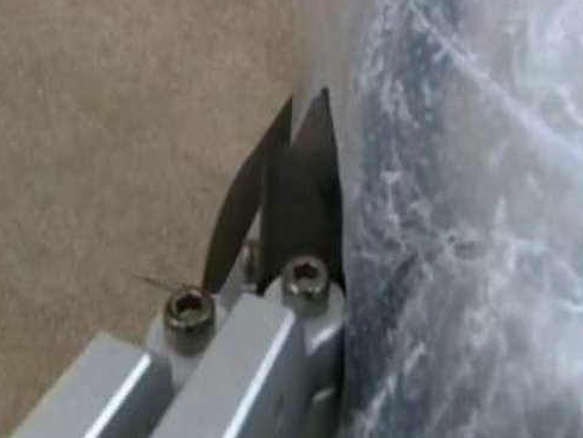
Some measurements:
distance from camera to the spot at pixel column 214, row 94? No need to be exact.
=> 504 millimeters
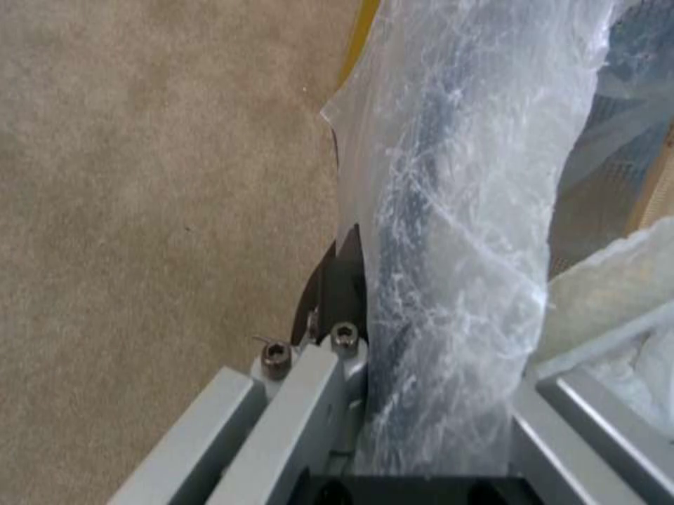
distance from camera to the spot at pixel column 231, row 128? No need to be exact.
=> 542 millimeters
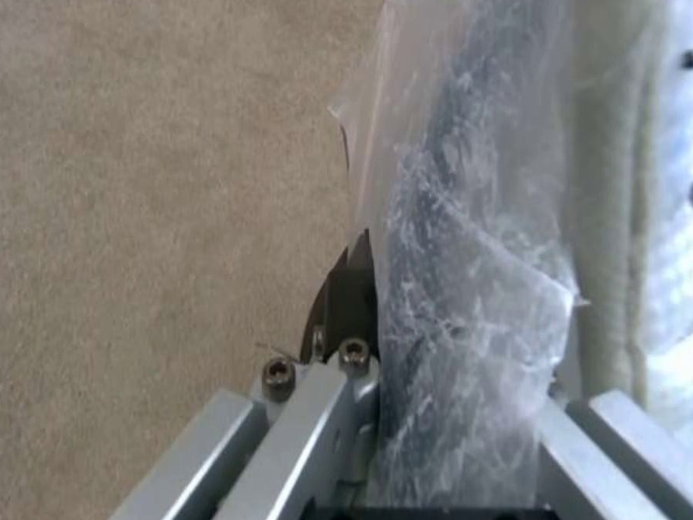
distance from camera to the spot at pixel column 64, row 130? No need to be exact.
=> 448 millimeters
